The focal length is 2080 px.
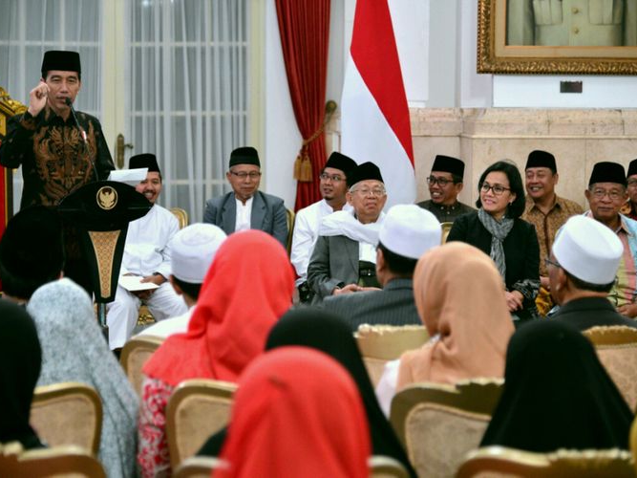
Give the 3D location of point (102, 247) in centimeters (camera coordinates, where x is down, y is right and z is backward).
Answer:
(3, -86, -829)

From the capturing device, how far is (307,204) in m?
15.4

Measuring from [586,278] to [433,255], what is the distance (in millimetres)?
1318

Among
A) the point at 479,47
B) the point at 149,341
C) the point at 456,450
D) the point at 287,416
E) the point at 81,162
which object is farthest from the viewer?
the point at 479,47

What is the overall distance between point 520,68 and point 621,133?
2.65 feet

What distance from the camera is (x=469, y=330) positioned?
15.0 feet

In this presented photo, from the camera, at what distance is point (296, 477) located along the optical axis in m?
2.48

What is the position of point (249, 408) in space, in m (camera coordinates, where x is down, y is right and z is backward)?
(0.20, -0.08, -2.46)

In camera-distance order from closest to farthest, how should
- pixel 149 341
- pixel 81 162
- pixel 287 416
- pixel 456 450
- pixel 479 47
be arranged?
pixel 287 416 < pixel 456 450 < pixel 149 341 < pixel 81 162 < pixel 479 47

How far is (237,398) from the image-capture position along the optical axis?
2553 millimetres

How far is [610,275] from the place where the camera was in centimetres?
599

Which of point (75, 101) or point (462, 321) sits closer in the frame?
point (462, 321)

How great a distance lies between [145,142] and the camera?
15.9 m

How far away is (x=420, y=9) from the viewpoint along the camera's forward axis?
14.3 metres

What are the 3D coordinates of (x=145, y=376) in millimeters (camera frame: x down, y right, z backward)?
(318, -401, -4821)

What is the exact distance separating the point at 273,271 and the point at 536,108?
349 inches

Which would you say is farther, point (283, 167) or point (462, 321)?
point (283, 167)

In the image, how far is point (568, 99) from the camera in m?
13.6

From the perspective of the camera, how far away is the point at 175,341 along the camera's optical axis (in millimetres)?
4885

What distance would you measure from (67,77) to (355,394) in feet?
20.5

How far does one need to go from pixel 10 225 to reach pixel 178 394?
137cm

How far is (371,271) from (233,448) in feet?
24.3

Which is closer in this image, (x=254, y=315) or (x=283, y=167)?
(x=254, y=315)
